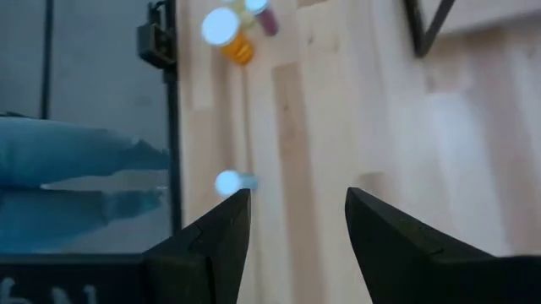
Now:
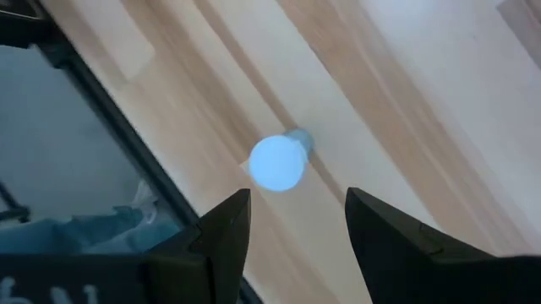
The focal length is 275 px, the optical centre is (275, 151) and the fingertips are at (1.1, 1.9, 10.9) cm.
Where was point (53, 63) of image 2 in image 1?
[164, 80]
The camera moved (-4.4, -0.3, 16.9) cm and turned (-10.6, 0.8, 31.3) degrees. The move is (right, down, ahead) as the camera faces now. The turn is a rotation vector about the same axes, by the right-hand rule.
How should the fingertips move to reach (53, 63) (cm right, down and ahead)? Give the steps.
Match in image 1: (164, 80)
Lens distortion: small
Without the rotation = (164, 80) rotated by (10.6, -0.8, -31.3) degrees = (119, 99)
Parallax in x = 119 - 53 = 66 px
Pixels from centre = 119 - 275 = -156 px
Depth = (focal length * move right - pixels from centre * move ahead) / parallax = (275 * (-4.4) - (-156) * 16.9) / 66 = (-1210 - (-2636.4)) / 66 = 1426.4 / 66 = 21.6 cm
Right of the camera ~ -17.7 cm
Down from the camera ~ -7.1 cm
Offset = (right, down, depth) - fingertips = (-17.7, -7.1, 21.6) - (1.1, 1.9, 10.9) = (-18.8, -9.0, 10.7) cm
Is that point where the fingertips would close? no
